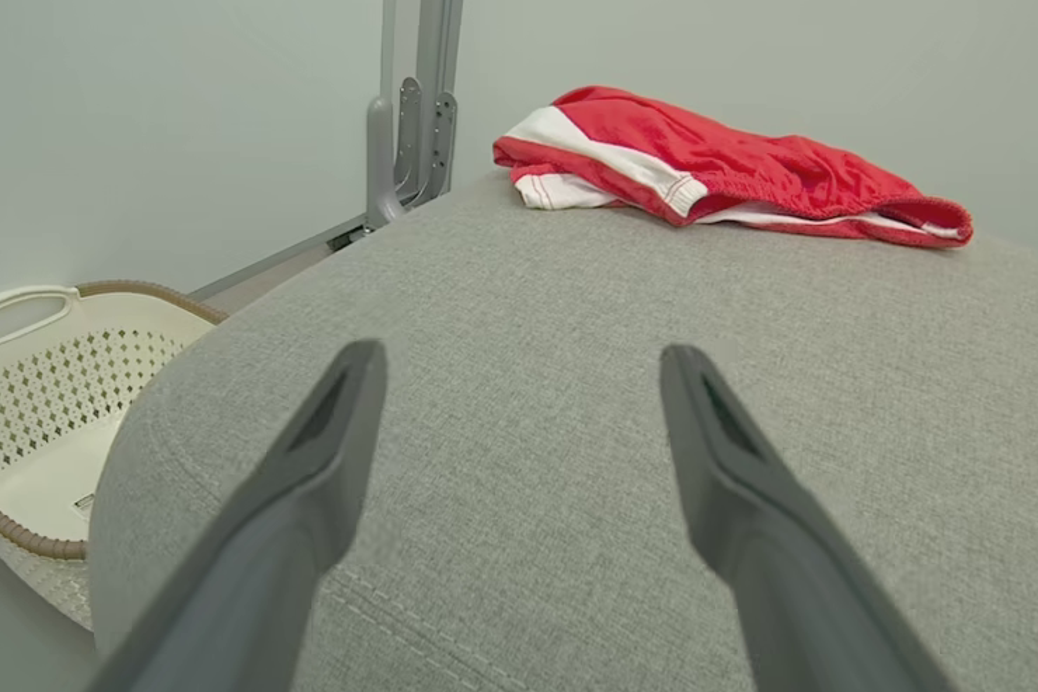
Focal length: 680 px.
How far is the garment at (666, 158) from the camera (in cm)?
44.8
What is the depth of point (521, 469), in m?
0.251
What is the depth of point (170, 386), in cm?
29.6
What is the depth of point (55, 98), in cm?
57.4
